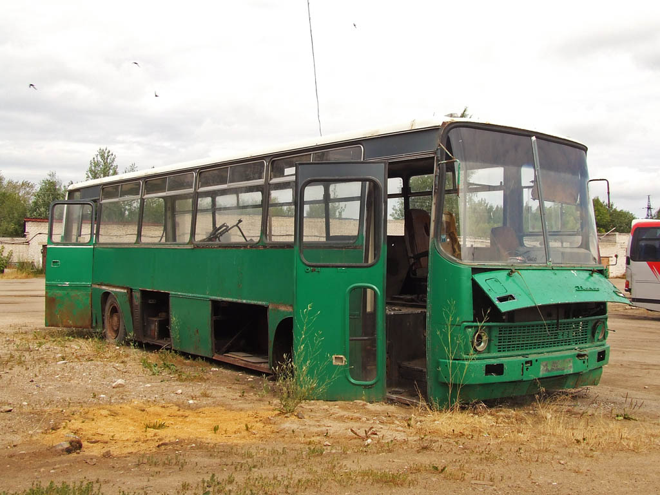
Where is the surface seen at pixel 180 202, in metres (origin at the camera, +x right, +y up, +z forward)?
(-2.33, 0.71, 10.83)

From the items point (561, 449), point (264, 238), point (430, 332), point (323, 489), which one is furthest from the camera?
point (264, 238)

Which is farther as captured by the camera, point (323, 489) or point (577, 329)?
point (577, 329)

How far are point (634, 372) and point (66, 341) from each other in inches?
379

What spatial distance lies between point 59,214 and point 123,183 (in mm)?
1988

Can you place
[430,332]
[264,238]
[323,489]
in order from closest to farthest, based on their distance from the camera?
[323,489], [430,332], [264,238]

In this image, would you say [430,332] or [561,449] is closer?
[561,449]

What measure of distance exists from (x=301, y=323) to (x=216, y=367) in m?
3.31

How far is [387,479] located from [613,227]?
496 centimetres

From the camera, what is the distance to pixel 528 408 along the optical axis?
7523 mm

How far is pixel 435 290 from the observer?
684 centimetres

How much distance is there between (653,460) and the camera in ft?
18.0

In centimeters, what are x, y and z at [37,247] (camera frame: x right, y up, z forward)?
(-1969, -2, 4681)

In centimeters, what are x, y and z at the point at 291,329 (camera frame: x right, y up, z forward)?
(-47, -101, 859)

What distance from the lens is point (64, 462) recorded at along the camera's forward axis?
17.9 ft

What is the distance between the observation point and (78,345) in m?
12.3

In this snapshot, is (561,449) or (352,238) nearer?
(561,449)

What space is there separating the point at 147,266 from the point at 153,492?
7297 mm

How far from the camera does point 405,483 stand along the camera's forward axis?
4863mm

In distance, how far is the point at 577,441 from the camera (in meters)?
5.96

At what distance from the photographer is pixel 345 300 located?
7352 millimetres

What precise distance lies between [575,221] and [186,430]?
15.3 ft

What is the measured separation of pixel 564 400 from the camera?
806 cm
